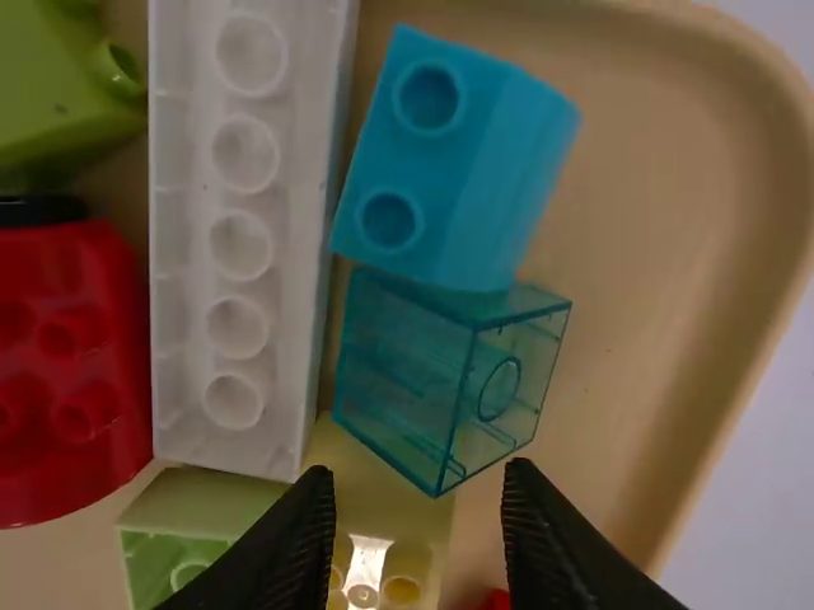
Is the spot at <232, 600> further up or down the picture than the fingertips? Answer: In the picture, the spot at <232, 600> appears further down.
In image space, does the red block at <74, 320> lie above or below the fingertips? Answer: The red block at <74, 320> appears above the fingertips in the shot.
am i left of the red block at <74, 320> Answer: no
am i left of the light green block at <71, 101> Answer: no
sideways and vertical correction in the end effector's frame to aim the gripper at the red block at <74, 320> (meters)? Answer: It's 0.063 meters to the left and 0.032 meters up in the gripper's frame.
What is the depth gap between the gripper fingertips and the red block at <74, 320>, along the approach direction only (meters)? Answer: 0.009 meters.
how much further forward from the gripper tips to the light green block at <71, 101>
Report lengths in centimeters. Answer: I'd say 1.5 centimeters.
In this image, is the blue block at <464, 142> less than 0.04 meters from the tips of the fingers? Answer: no
